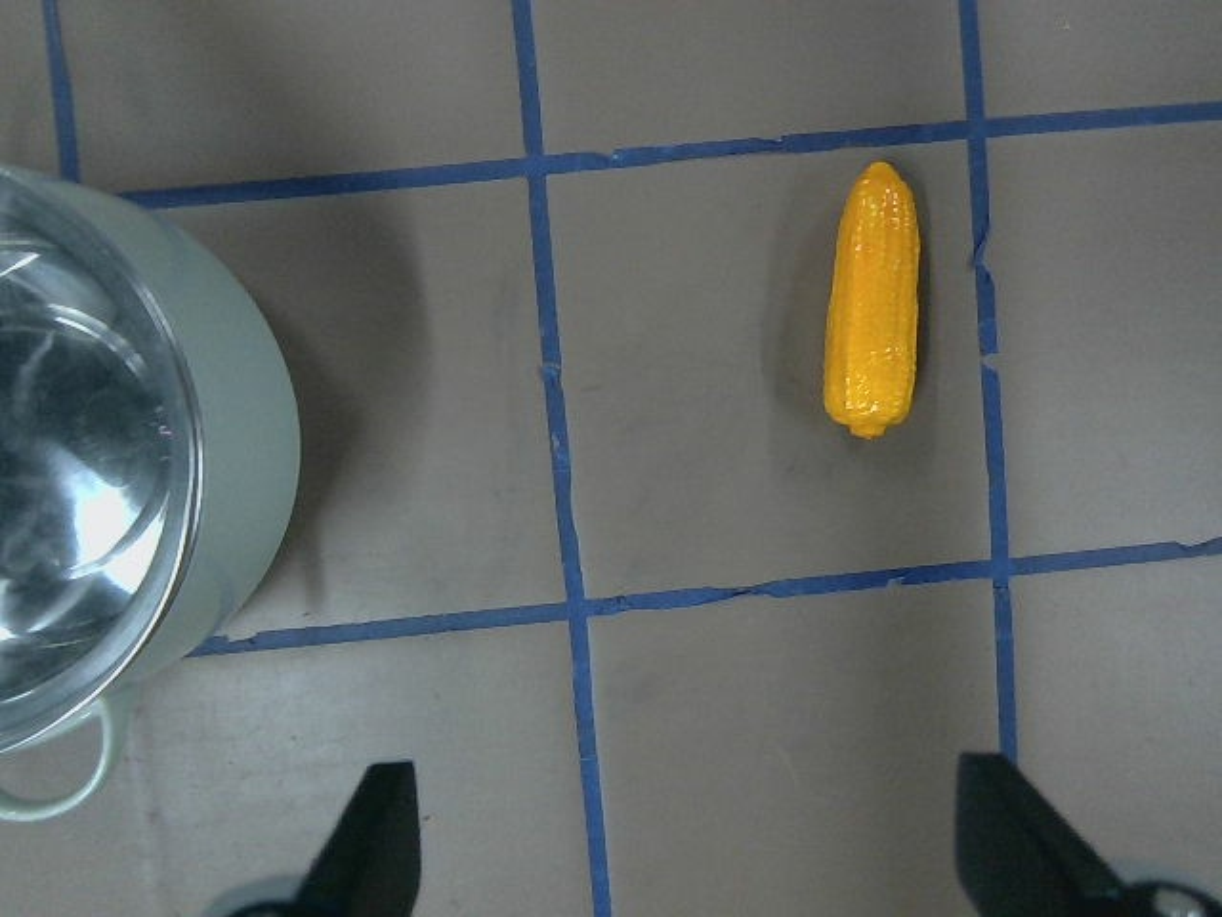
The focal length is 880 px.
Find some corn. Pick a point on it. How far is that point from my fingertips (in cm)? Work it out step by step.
Where the fingertips would meet: pixel (682, 784), depth ≈ 16.0 cm
Corn: pixel (871, 310), depth ≈ 43.8 cm
Ahead = object depth - fingertip depth = 43.8 - 16.0 = 27.8 cm
Right of the fingertips ≈ 11.3 cm
Down from the fingertips ≈ -13.1 cm
Straight-line distance = sqrt(ahead^2 + right^2 + down^2) = sqrt(27.8^2 + 11.3^2 + (-13.1)^2) = 32.7 cm
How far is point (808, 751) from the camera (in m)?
0.49
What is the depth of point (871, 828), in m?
0.50
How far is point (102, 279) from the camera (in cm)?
34.2
